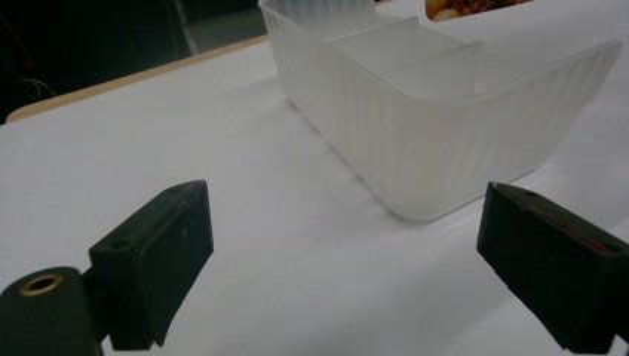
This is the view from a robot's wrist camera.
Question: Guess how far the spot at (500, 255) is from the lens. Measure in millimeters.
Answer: Close to 90 millimeters.

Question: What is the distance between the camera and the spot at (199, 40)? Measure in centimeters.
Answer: 157.4 centimeters, roughly.

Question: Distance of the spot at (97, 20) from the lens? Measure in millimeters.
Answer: It's roughly 1405 millimeters from the lens.

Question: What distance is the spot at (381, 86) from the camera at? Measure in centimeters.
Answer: Its depth is about 15.9 centimeters.

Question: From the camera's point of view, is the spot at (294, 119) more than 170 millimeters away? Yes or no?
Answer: Yes.

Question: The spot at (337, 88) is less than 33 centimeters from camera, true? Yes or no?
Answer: Yes.

